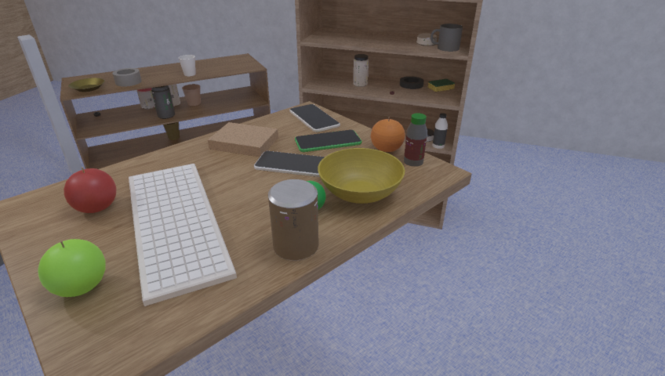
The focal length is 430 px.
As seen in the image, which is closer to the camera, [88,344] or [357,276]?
[88,344]

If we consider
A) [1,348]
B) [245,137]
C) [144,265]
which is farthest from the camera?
[1,348]

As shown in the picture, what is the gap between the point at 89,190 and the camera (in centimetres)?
73.5

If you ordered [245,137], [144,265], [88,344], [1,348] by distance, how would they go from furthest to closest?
[1,348] > [245,137] > [144,265] > [88,344]

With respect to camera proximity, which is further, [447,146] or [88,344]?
[447,146]

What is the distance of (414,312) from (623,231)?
125.9cm

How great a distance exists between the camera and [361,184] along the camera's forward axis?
85.2 cm

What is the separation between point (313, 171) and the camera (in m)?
0.887

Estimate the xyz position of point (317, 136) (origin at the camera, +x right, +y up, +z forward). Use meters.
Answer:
(-0.036, 0.123, 1.021)

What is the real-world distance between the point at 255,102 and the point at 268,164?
4.506 feet

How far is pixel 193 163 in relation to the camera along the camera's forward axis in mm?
932

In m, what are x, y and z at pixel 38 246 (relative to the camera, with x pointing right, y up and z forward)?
(-0.483, -0.096, 0.703)

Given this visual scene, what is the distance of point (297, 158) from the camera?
0.932 metres

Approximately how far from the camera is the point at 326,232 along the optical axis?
0.732 metres

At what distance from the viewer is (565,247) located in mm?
2073

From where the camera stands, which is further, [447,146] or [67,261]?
[447,146]

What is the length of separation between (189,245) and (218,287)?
9.6 centimetres

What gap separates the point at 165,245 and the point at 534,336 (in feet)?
4.914

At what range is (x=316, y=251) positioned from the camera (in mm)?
685

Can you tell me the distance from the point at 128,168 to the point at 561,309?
170.3 cm

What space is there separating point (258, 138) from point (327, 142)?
6.24 inches

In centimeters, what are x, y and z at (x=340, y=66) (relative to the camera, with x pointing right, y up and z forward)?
(4.3, 63.0, 222.6)

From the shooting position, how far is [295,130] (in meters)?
1.070
